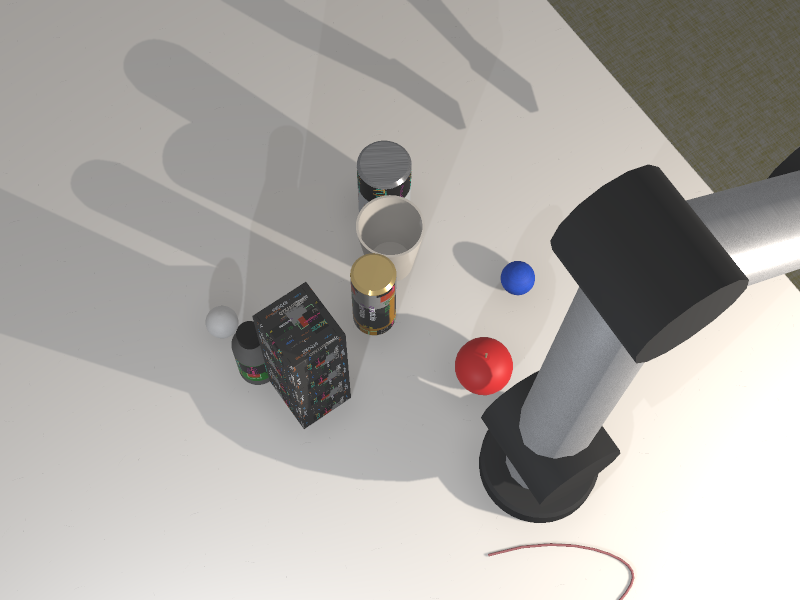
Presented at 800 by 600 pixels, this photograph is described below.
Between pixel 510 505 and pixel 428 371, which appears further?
pixel 428 371

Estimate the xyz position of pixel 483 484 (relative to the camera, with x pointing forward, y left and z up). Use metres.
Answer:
(1.428, -0.098, -0.216)

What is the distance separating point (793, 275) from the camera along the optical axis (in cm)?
233.1

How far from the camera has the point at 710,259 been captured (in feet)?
2.96

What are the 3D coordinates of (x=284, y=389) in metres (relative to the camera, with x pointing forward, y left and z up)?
(1.403, 0.133, -0.103)

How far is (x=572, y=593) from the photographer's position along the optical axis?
4.556 feet

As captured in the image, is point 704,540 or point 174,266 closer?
point 704,540

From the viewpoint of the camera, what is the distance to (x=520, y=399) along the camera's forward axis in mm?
1293

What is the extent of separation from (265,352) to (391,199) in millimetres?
252

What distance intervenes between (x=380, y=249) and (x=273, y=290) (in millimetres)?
145

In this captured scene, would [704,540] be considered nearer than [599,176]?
Yes

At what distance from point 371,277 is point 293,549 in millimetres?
325

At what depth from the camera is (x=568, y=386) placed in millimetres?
1110

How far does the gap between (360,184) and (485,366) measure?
0.27 m

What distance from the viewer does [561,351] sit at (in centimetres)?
108.6

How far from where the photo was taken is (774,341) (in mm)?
1510

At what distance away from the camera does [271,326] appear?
1.28 m

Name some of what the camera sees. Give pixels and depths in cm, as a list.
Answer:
- cup [391,231]: 153.1 cm
- can [373,293]: 138.6 cm
